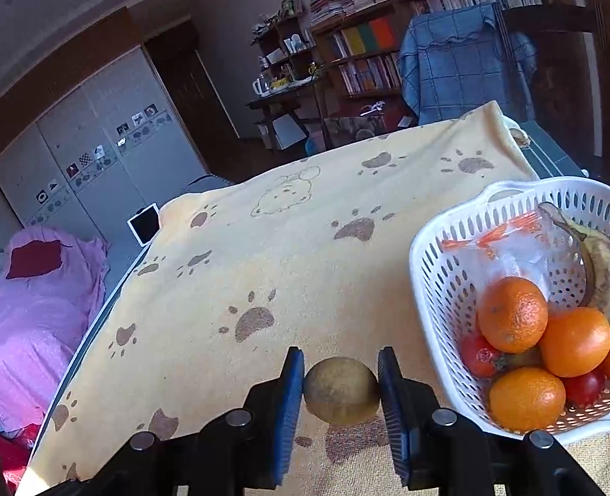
**Pixel x=117, y=262 vs pixel x=296, y=302: is the first one nearer the camera?**
No.

**I'm checking: pixel x=147, y=186 further than 7.8 ft from the camera?**
Yes.

**Camera distance of pixel x=300, y=300 in feet?**
1.0 ft.

**Range to pixel x=128, y=84 in feet?**
9.9 ft.

**What is the true 3D distance from pixel x=117, y=262 to pixel x=128, y=84 in feet?**
8.1 ft.

**Compare the depth of pixel x=116, y=157 and pixel x=483, y=254. Which is farther?**
Pixel x=116, y=157.

**dist pixel x=296, y=302 to pixel x=147, y=186 in feet?**
12.6 ft.

